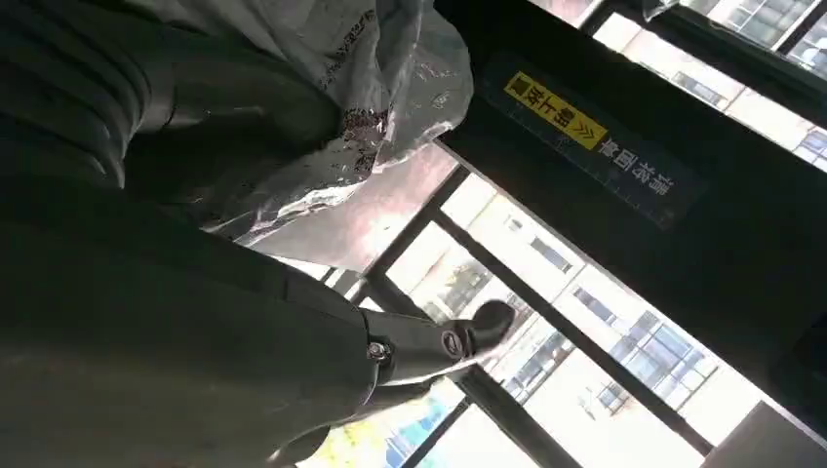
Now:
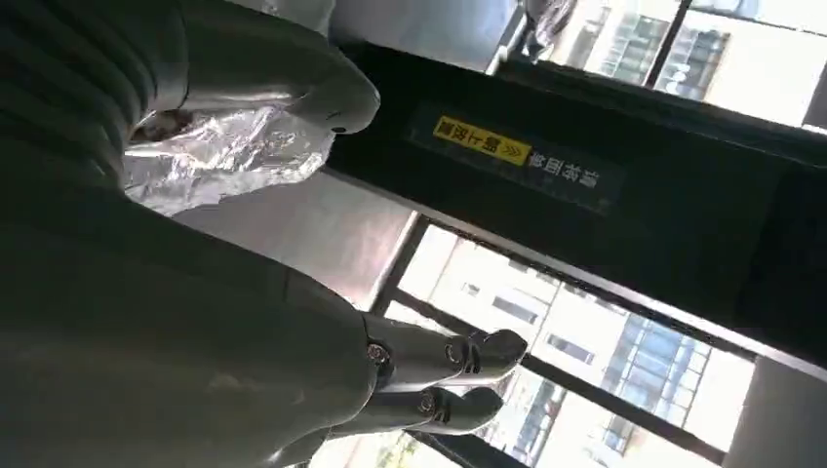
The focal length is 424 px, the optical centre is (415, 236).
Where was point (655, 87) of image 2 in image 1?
[791, 52]
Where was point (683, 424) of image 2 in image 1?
[679, 407]
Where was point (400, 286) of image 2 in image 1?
[442, 208]
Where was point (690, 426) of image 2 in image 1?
[685, 411]
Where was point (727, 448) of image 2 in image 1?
[716, 444]
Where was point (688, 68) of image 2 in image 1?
out of view
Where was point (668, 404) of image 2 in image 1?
[675, 382]
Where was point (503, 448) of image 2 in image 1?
[501, 381]
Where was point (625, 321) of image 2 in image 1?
hidden
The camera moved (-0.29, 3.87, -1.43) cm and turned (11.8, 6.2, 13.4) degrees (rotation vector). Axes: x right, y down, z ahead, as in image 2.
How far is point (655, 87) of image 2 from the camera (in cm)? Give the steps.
Same point in image 1: (791, 52)
Lens distortion: small
Without the rotation = (791, 52) rotated by (-11.8, -6.2, -13.4) degrees = (658, 94)
Parallax in y = 94 - 87 = 7 px, too small to triangulate
Depth by eye ≈ 280.7 cm
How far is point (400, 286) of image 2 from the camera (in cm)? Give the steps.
Same point in image 1: (442, 208)
Lens distortion: small
Without the rotation = (442, 208) rotated by (-11.8, -6.2, -13.4) degrees = (399, 295)
Parallax in y = 295 - 286 = 9 px, too small to triangulate
Depth by eye ≈ 287.5 cm
